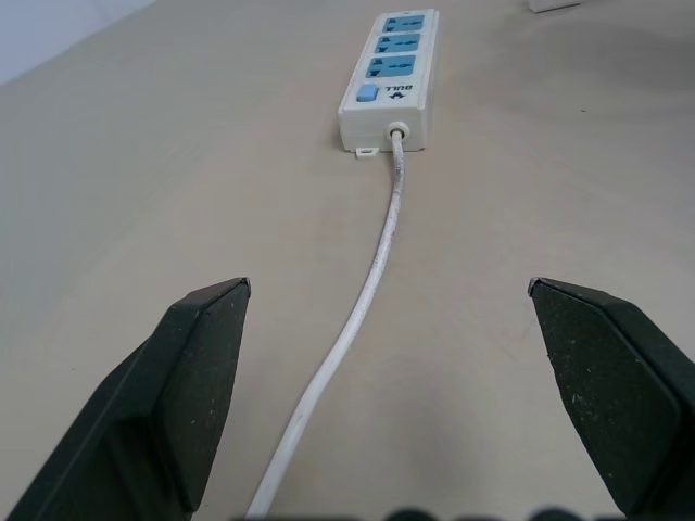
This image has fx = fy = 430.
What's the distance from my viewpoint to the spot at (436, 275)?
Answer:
21.1 cm
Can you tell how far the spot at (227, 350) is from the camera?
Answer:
8.8 cm
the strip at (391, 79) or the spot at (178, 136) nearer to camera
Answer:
The strip at (391, 79)
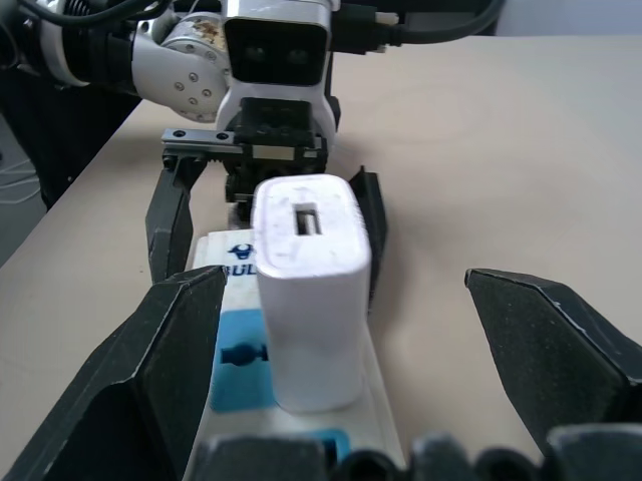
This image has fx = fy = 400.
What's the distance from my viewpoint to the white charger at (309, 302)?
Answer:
8.8 cm
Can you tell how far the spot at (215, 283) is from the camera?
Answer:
10.1 cm
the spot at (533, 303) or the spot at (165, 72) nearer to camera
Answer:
The spot at (533, 303)
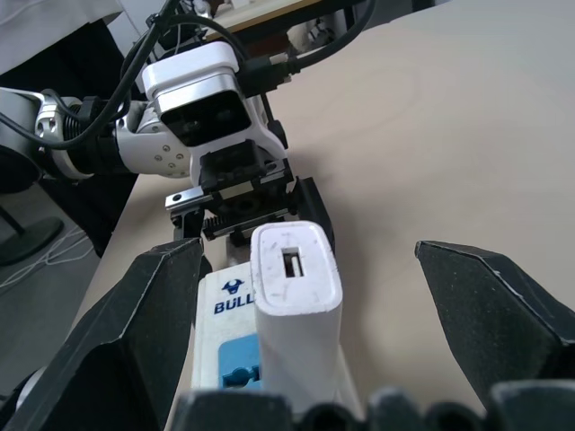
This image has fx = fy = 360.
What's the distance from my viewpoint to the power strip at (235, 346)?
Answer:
14.8 cm
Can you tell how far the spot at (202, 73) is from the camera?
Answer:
17.3 cm
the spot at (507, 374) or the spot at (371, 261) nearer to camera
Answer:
The spot at (507, 374)
